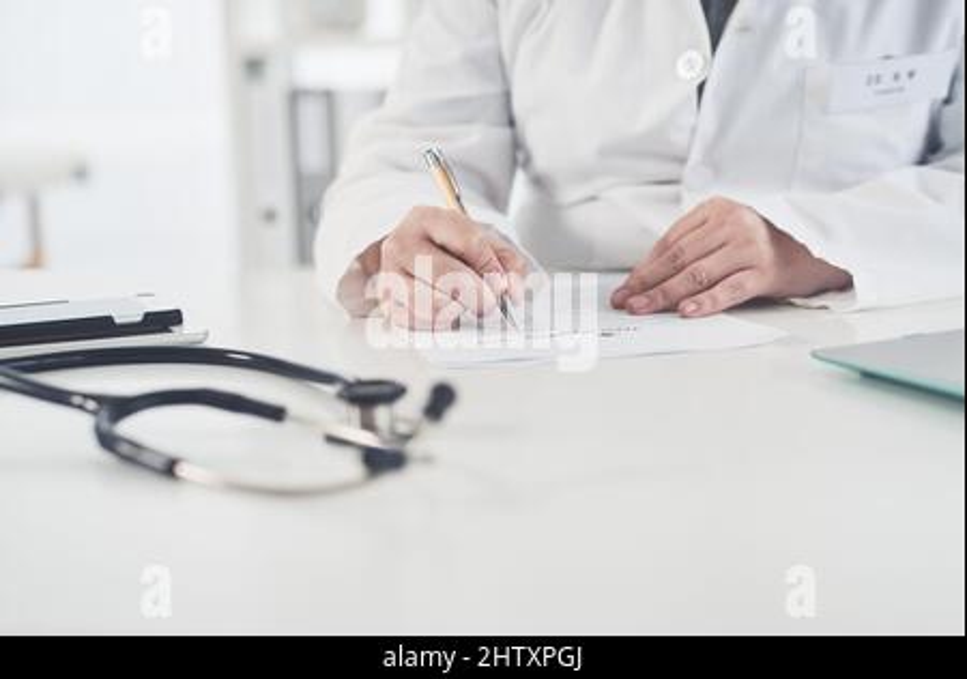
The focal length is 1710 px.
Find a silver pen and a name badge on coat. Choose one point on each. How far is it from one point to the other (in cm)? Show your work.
Silver pen: pixel (458, 205), depth: about 116.5 cm
Name badge on coat: pixel (892, 82), depth: about 127.8 cm
Offset across the image: about 33.7 cm
Depth offset = 127.8 - 116.5 = 11.3 cm
Distance = sqrt(offset across the image^2 + depth offset^2) = sqrt(33.7^2 + 11.3^2) = 35.5 cm
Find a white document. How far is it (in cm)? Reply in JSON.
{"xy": [589, 336], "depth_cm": 105.0}
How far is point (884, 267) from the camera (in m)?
1.101
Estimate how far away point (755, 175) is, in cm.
131.9
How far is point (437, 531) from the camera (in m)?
0.772
